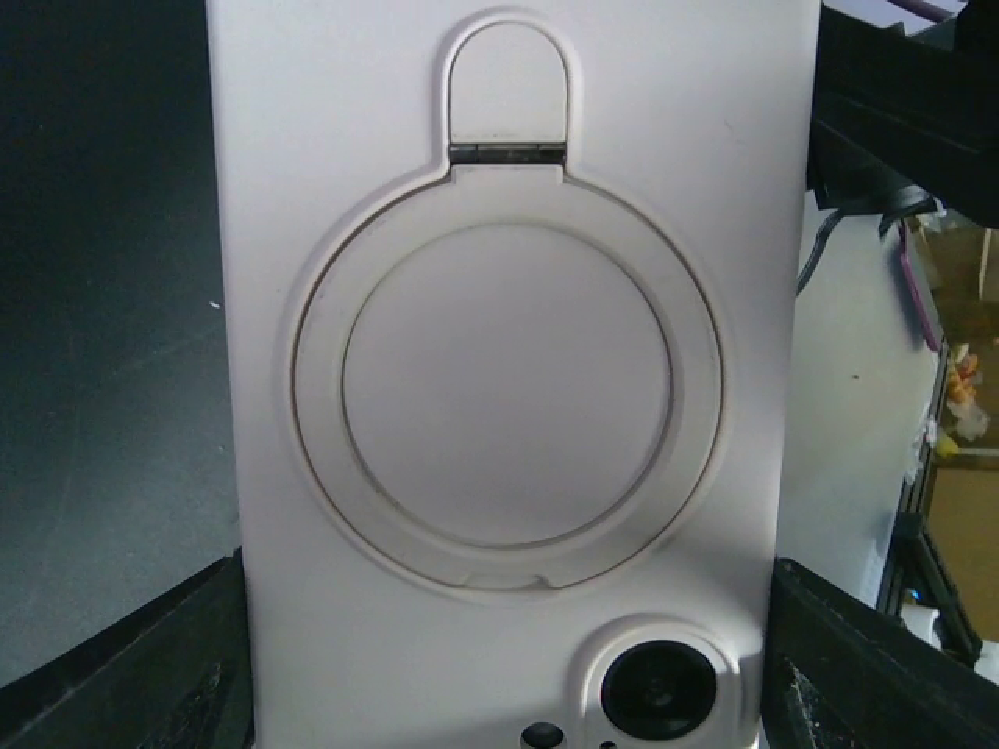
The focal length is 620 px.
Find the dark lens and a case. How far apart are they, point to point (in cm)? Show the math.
Dark lens: pixel (664, 687), depth ≈ 8.5 cm
Case: pixel (500, 359), depth ≈ 8.1 cm
Gap across the image ≈ 5.1 cm
Depth gap = 8.5 - 8.1 = 0.4 cm
Straight-line distance = sqrt(gap across the image^2 + depth gap^2) = sqrt(5.1^2 + 0.4^2) = 5.1 cm
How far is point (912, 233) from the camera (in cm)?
69.5
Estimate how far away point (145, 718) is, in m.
0.073
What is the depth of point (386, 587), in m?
0.084
